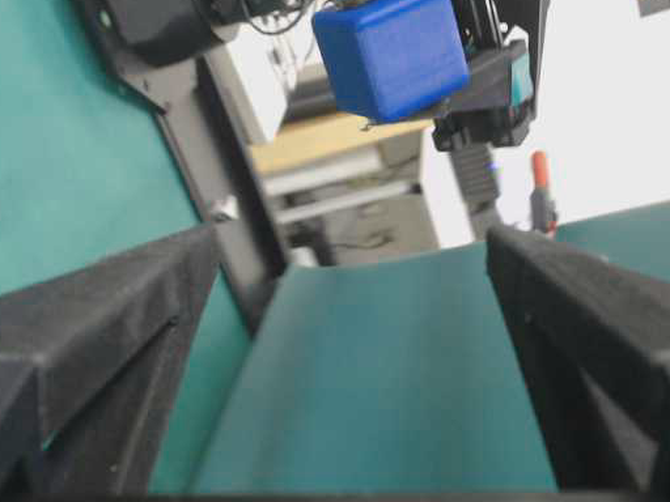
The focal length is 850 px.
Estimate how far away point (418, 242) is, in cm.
258.6
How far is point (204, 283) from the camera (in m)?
0.149
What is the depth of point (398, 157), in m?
2.346
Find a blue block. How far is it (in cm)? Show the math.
Location: (391, 50)
Edges: (329, 75), (459, 34)
Span in the image = sqrt((459 - 329)^2 + (75 - 34)^2) = 136 px
True span: about 5.0 cm
Distance from the camera = focal length * true span / span in the image = 850 * 5.0 / 136 = 31.2 cm
